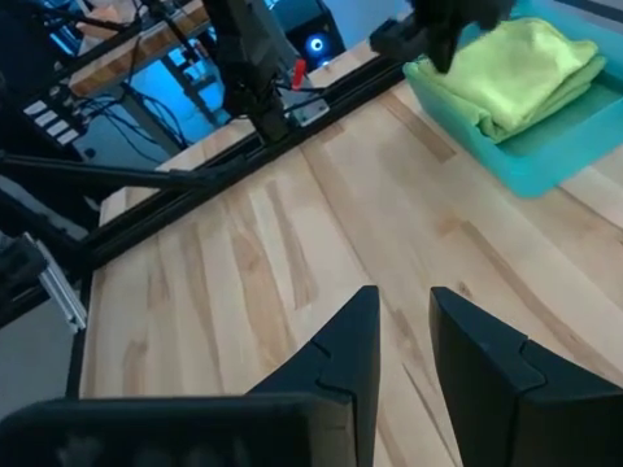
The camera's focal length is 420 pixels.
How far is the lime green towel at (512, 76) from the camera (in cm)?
48.0
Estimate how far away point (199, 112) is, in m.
2.589
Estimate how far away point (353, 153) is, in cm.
58.8
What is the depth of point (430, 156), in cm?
52.7
